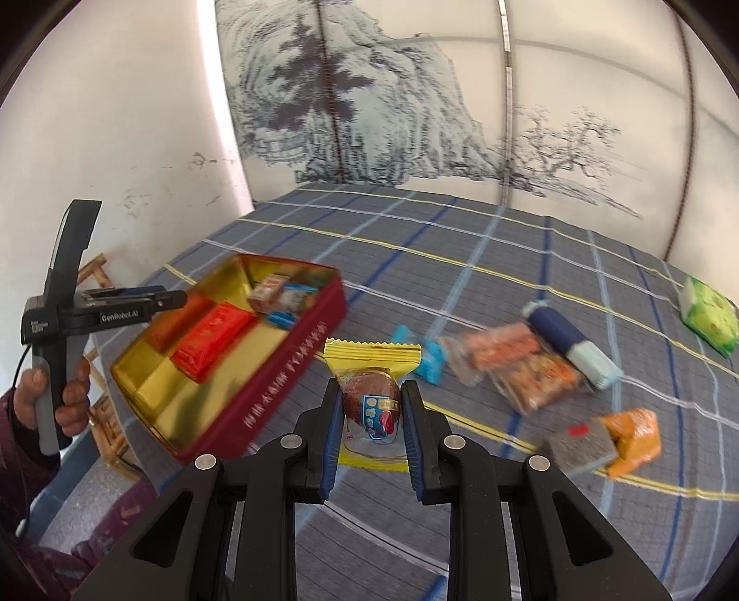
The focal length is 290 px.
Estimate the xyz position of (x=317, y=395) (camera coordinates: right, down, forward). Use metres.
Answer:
(-0.046, 0.072, 0.239)

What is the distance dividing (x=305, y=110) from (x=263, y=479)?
0.967 meters

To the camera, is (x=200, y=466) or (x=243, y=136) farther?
(x=243, y=136)

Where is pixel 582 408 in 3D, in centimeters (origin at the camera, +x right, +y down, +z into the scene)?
(19.0, 8.6, 19.2)

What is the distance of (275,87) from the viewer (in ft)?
2.259

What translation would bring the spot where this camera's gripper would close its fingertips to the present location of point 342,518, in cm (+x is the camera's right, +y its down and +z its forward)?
(-2.0, 10.3, 2.7)

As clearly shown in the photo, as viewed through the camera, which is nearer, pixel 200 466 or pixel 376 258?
pixel 200 466

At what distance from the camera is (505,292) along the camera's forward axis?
32.3cm

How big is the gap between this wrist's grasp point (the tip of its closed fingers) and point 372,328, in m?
0.169

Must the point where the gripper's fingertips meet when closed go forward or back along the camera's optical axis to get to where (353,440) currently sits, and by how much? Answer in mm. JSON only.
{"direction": "back", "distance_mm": 21}

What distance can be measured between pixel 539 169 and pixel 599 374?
588mm

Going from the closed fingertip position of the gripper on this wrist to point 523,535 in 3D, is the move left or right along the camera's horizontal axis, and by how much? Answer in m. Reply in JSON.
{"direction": "right", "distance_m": 0.038}

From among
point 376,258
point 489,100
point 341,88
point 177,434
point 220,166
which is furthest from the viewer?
point 220,166

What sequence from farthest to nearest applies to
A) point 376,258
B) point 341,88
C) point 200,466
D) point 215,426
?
point 341,88, point 376,258, point 215,426, point 200,466

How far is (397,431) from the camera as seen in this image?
0.351ft

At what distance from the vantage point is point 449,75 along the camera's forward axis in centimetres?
50.0

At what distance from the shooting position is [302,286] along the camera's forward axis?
331mm

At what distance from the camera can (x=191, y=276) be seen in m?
0.432

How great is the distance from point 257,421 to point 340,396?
140mm

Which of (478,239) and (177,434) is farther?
(478,239)

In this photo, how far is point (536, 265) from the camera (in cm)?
36.5

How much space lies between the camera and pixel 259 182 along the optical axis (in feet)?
3.298

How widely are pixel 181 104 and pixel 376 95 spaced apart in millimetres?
781

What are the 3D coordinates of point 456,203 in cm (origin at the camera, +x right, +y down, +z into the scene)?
(18.5, -23.7, 56.3)

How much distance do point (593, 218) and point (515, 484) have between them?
748mm

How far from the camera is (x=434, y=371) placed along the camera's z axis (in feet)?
0.761

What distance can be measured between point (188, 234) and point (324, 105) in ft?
2.421
